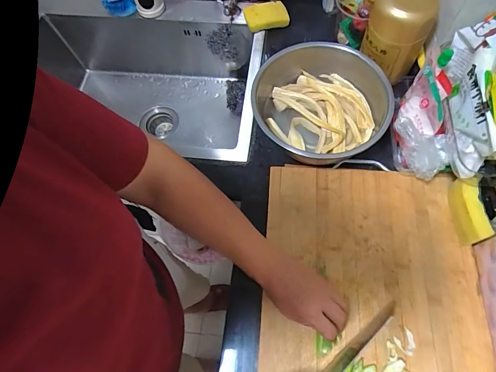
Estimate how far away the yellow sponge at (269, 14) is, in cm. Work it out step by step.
Edges: (245, 20), (288, 12)
Real size ≈ 10.4 cm
Size in pixels = √((288 - 245)² + (20 - 12)²) = 44 px
Focal length ≈ 330 px
Distance = focal length × real size / size in pixels = 330 × 10.4 / 44 = 78.0 cm
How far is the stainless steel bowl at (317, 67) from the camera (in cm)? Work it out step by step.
Edges: (251, 104), (394, 104)
Real size ≈ 27.1 cm
Size in pixels = 394 - 251 = 143 px
Distance = focal length × real size / size in pixels = 330 × 27.1 / 143 = 62.5 cm
